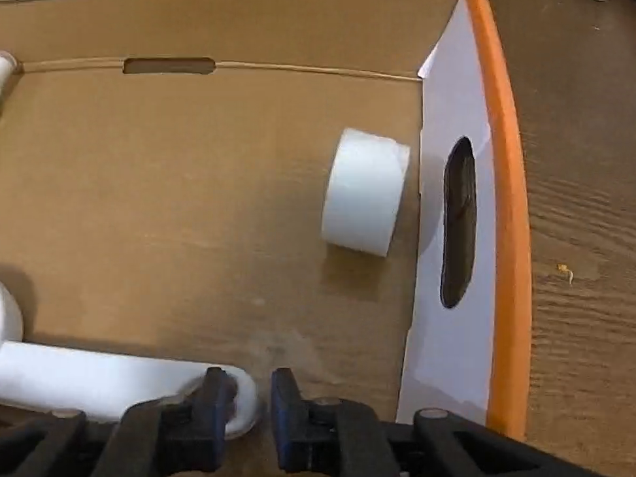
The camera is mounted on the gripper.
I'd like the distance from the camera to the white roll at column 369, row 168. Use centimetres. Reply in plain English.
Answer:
The z-distance from the camera to the white roll at column 369, row 168 is 16.5 centimetres.
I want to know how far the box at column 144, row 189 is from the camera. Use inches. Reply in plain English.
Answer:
The box at column 144, row 189 appears at a camera distance of 9.0 inches.
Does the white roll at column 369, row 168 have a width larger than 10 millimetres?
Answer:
yes
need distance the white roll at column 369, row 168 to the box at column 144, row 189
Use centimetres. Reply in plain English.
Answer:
The 3D distance between the white roll at column 369, row 168 and the box at column 144, row 189 comes to 11.2 centimetres.
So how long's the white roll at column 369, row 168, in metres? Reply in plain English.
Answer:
The span of the white roll at column 369, row 168 along its longest direction is 0.043 metres.
